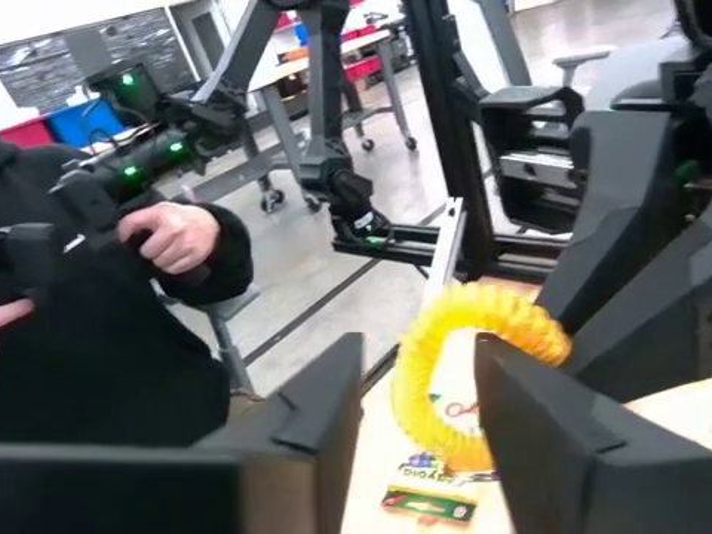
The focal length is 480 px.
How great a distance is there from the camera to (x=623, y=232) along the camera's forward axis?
0.364ft

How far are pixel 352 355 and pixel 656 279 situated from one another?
0.07 metres

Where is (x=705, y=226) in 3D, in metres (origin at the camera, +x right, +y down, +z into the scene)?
(0.074, -0.009, 0.099)

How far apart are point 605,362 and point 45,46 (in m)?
5.36

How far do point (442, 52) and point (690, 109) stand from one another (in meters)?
0.39

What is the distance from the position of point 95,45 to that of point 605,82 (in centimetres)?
498.0

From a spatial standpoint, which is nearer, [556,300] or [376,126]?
[556,300]

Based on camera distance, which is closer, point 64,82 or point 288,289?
point 288,289

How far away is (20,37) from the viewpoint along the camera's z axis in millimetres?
4121

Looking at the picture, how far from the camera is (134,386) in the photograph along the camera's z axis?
0.73m

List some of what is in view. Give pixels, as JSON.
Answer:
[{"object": "person", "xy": [48, 298]}]

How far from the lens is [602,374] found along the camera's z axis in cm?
9.7

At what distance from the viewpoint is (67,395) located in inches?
25.46

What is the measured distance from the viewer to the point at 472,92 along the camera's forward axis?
0.47 m

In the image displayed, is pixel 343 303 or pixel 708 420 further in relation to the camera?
pixel 343 303

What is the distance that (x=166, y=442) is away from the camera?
0.74 m

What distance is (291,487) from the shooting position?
52 mm

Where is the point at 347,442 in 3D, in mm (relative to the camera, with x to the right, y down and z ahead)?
(-1, 31, 85)
